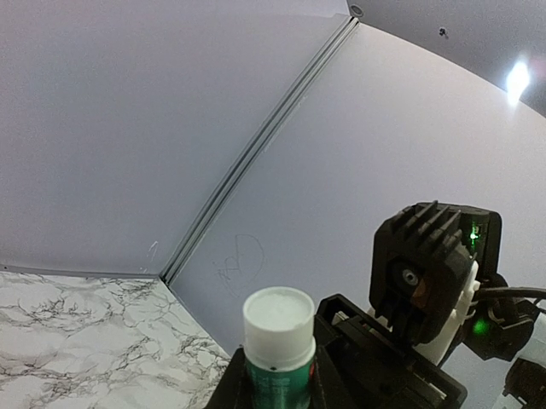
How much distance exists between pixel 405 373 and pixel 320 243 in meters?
0.537

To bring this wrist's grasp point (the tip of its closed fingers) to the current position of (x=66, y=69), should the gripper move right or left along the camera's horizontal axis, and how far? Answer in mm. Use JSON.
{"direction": "left", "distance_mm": 311}

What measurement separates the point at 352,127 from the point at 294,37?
0.274m

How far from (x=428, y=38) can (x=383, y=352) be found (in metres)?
2.338

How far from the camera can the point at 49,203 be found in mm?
397

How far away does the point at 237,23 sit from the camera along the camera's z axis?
49.2 centimetres

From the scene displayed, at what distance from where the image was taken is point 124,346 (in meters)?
0.421

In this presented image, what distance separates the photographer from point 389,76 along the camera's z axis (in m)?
0.667

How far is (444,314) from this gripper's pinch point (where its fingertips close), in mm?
64

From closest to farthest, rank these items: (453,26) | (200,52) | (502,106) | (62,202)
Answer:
1. (62,202)
2. (200,52)
3. (502,106)
4. (453,26)

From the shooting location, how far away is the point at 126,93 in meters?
0.415

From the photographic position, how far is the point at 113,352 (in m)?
0.388

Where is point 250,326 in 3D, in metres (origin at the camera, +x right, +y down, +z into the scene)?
(-0.007, 0.028, 0.065)

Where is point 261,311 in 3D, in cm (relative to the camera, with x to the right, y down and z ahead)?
(-0.4, 2.5, 6.7)

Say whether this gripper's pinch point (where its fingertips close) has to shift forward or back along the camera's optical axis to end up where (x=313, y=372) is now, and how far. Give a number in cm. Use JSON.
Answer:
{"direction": "back", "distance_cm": 1.9}

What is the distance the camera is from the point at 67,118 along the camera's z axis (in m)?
0.355

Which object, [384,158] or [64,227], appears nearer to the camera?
[64,227]

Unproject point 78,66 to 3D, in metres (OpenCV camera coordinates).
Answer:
(-0.297, -0.215, 0.322)

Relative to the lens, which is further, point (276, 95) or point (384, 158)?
point (276, 95)

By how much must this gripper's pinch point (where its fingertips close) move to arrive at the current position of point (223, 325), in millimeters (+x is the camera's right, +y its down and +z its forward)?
(-141, 245, 602)

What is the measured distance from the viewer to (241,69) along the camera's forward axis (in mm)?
578

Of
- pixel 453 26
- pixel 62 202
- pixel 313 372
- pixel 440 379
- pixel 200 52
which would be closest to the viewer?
pixel 313 372

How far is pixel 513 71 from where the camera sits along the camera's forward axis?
4.661 ft

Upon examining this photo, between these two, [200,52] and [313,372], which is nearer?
[313,372]

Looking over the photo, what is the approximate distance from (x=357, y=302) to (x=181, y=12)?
2.196ft

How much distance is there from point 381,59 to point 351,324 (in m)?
0.757

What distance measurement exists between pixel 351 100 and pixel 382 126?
0.113 metres
